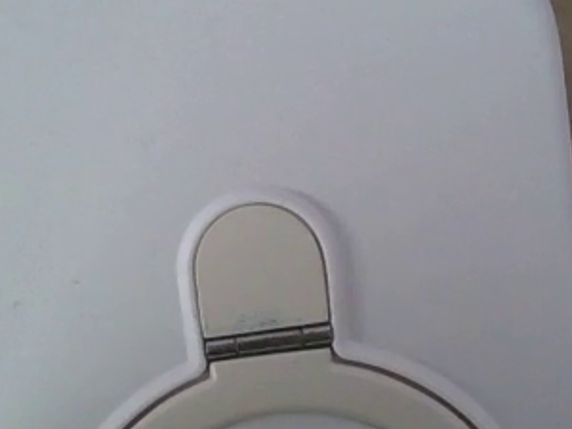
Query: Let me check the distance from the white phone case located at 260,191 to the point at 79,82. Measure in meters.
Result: around 0.023 m
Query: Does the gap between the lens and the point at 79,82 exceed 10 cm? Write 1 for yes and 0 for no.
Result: 0
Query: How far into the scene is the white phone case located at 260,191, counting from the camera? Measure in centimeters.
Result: around 8.3 cm
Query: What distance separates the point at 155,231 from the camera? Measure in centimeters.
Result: around 8.2 cm
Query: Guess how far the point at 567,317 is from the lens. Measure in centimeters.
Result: around 8.3 cm
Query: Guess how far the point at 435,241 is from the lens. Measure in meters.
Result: around 0.083 m
